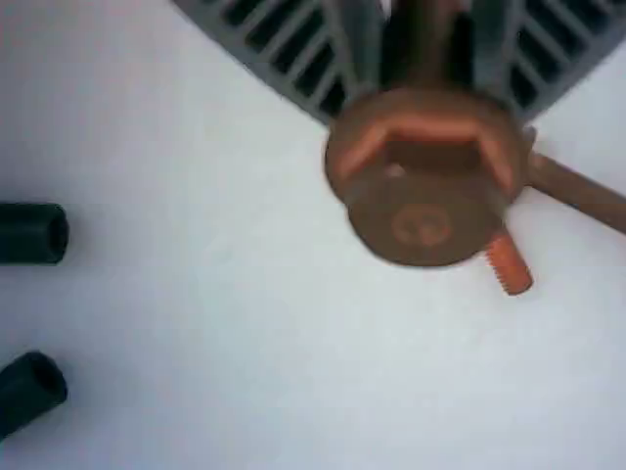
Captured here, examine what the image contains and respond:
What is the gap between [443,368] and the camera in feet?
0.863

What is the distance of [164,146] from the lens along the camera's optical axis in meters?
0.283

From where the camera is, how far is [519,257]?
0.259 meters

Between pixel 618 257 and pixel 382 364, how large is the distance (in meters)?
0.158

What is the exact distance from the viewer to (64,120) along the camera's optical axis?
285 mm

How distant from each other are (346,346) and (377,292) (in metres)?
0.037

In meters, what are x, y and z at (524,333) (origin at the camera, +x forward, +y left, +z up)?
(0.265, -0.127, -0.059)

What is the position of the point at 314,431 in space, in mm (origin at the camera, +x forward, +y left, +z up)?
(259, -1, -114)

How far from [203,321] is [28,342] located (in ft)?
0.347

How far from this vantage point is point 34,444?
0.259 m

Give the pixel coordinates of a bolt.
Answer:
[425, 191]

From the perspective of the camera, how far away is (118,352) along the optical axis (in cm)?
26.6

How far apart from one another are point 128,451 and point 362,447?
0.445 ft

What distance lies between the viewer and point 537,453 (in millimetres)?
256

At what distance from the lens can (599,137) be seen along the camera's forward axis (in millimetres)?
279
